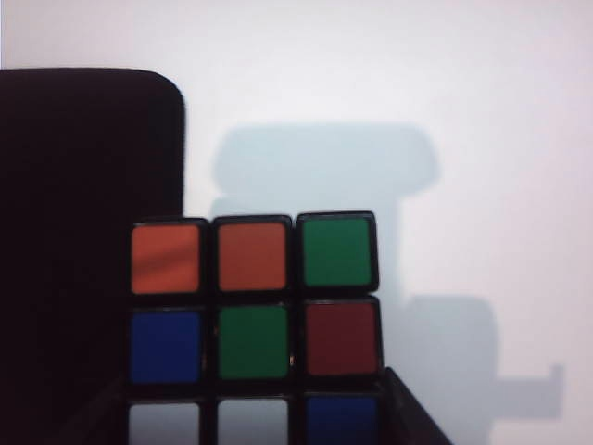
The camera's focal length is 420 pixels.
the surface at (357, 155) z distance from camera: 164 mm
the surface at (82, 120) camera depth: 161 mm
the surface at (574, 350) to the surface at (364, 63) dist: 136 mm
